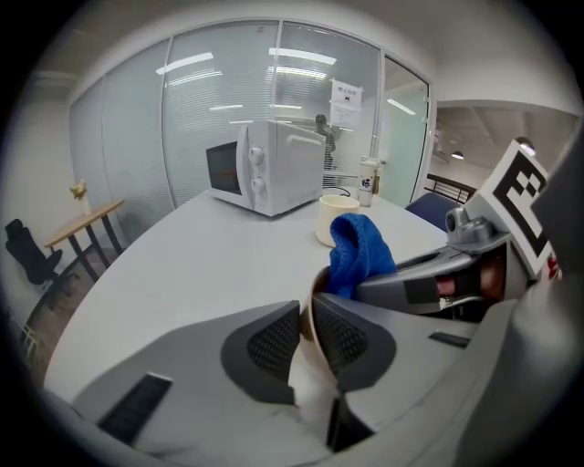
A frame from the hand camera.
The depth offset of the surface at <374, 125> relative to the surface at <236, 163> is 32.3 inches.
Looking through the camera, the surface at <307, 121> is about 41.0 inches away.
The 3D distance between the surface at <307, 121> and the surface at <390, 223> comes to 46.0 inches.
Taking depth into account, the surface at <236, 163> and the surface at <374, 125> are 62.4 inches apart.
The distance between the lens and the surface at <250, 146> is 12.2 inches.
The camera is separated from the surface at <194, 306> by 5.9 inches.
